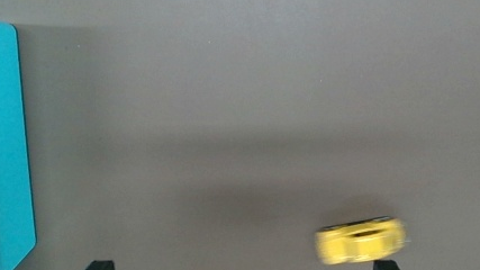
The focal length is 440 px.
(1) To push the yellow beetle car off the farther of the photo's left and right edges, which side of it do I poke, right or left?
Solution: right
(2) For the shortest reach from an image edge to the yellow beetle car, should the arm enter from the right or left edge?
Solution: right
